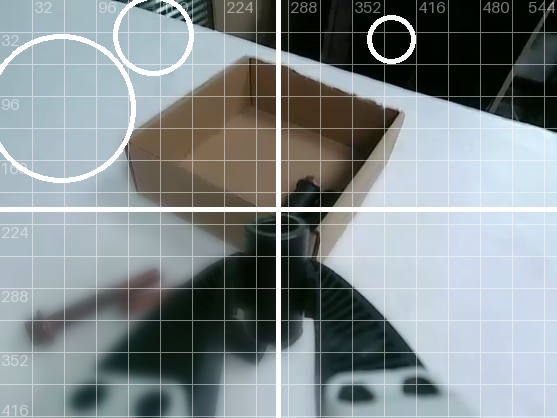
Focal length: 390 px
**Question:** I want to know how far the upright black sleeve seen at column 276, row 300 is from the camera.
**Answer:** 0.125 metres

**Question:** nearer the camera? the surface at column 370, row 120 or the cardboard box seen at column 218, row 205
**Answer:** the cardboard box seen at column 218, row 205

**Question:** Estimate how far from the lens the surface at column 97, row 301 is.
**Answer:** 0.235 metres

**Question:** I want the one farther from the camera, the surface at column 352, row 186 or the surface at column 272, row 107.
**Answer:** the surface at column 272, row 107

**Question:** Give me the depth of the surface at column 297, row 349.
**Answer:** 0.234 metres

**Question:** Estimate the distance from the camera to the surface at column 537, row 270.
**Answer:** 0.281 metres

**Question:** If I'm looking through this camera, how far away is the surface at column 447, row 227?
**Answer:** 0.306 metres

